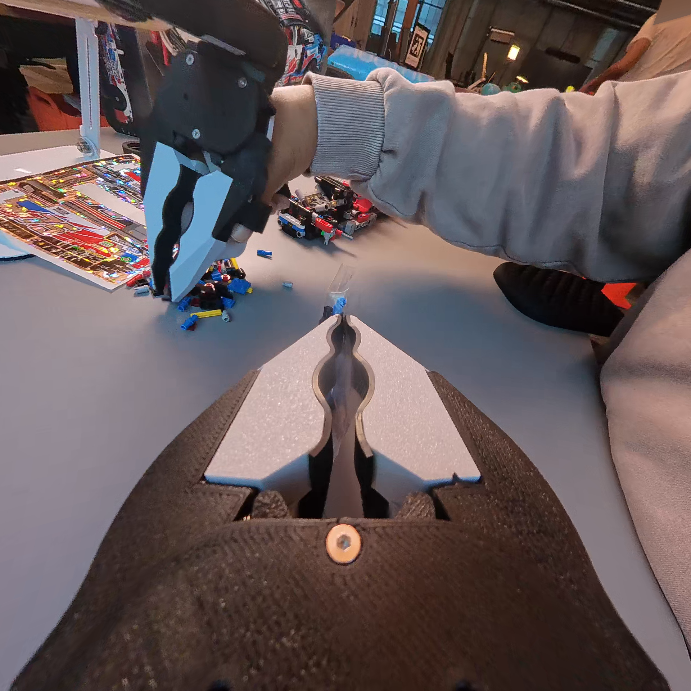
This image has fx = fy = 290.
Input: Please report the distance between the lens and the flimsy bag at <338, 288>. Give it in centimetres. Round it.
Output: Around 31 centimetres.
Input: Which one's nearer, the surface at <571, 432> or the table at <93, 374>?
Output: The table at <93, 374>.
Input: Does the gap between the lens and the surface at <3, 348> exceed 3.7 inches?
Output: Yes.
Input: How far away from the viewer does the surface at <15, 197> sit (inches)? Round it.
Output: Around 10 inches.
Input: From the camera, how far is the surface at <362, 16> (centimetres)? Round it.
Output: Around 455 centimetres.
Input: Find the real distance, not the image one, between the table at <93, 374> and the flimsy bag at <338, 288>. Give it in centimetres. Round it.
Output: Around 21 centimetres.
